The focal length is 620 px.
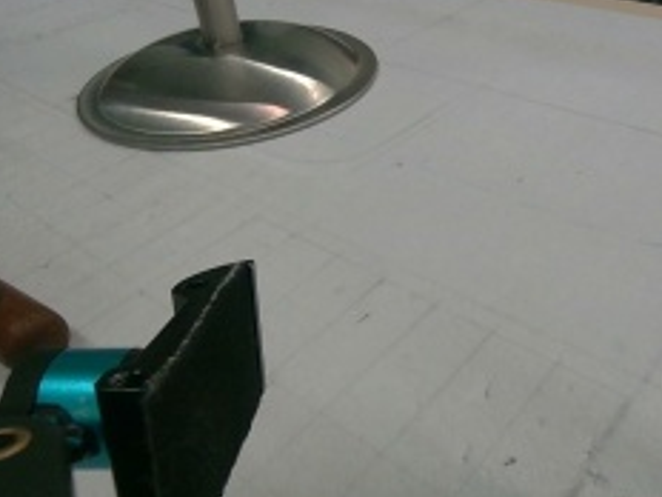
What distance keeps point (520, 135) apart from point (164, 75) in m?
0.174

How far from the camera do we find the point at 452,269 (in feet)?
0.621

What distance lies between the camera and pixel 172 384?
7.4 cm

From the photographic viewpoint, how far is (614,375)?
0.149m

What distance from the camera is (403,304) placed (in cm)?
18.0

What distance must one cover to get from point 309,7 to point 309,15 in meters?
0.017

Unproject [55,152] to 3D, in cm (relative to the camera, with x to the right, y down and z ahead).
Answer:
(-11.7, -4.1, 28.3)

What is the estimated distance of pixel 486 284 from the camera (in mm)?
182

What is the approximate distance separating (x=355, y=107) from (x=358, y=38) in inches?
3.07

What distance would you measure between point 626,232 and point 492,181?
0.053 m

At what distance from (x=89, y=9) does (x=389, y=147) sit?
295 mm

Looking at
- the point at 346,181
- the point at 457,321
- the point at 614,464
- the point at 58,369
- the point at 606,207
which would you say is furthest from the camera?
the point at 346,181

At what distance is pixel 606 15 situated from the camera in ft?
1.140

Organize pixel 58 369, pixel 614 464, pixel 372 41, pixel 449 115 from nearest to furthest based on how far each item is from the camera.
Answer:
pixel 58 369 → pixel 614 464 → pixel 449 115 → pixel 372 41

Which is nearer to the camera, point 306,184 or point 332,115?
point 306,184

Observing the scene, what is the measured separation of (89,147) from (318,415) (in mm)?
185

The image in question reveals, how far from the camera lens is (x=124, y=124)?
289mm

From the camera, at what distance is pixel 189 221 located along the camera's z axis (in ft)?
0.750

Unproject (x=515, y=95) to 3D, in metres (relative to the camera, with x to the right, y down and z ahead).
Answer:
(0.085, -0.070, 0.279)

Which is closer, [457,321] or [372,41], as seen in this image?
[457,321]

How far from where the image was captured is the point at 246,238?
0.216 m

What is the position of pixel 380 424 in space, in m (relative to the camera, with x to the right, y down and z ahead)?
(0.012, 0.042, 0.148)
